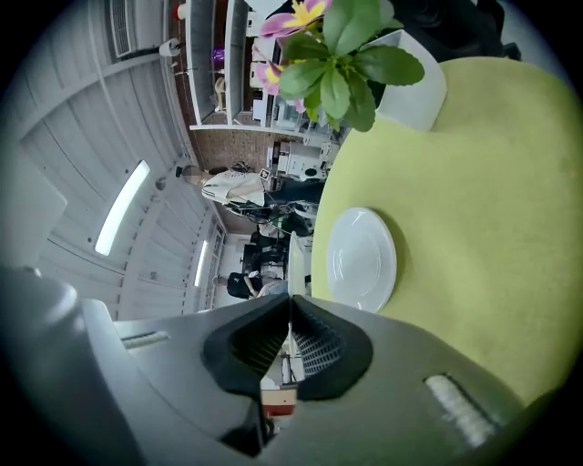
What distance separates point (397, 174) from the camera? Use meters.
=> 0.122 m
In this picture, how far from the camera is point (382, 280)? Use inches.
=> 4.8 in
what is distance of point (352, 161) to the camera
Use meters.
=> 0.213 m
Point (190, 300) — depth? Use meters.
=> 2.738 m
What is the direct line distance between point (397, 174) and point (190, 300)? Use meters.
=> 4.148 m
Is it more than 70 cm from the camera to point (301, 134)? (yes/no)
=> yes
